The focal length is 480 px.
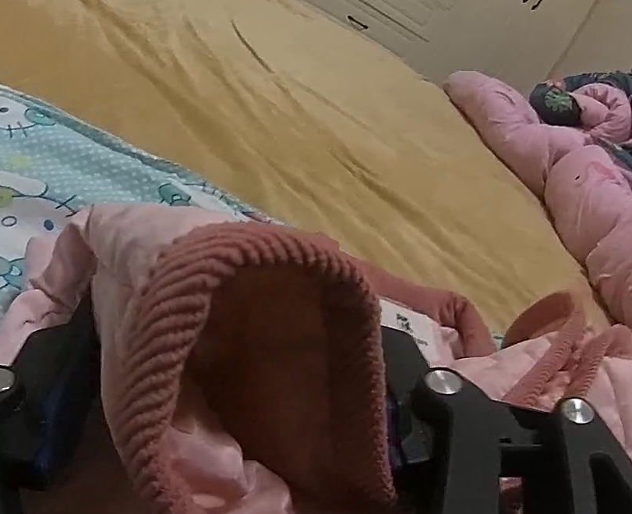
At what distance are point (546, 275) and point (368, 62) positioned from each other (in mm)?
745

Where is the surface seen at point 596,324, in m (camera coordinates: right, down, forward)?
(0.563, 0.154, 0.837)

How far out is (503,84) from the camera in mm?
1437

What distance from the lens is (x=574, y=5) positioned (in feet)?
7.480

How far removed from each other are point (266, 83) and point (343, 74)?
13.85 inches

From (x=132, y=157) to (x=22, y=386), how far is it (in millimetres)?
327

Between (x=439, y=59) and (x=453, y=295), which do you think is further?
(x=439, y=59)

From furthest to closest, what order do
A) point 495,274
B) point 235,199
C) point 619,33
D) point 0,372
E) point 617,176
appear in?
point 619,33
point 617,176
point 495,274
point 235,199
point 0,372

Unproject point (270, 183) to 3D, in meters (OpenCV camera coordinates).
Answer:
(-0.044, -0.072, 0.470)

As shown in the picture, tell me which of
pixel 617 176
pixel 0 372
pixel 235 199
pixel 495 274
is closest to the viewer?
pixel 0 372

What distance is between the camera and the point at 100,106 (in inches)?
15.67

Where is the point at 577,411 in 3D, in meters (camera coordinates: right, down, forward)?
(0.051, 0.031, 0.080)

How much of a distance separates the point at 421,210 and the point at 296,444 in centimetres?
58.6

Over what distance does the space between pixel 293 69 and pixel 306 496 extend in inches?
32.47

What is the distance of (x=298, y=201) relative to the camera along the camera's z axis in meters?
0.478

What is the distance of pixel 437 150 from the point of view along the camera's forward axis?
978 mm

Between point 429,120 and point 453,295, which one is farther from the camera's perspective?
point 429,120

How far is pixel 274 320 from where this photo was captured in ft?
0.262

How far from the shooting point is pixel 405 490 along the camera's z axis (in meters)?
0.080

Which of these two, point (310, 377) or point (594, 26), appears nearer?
point (310, 377)

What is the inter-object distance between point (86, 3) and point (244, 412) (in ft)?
2.152

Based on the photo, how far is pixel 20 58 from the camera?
1.211 ft

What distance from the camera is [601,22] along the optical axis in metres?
2.236
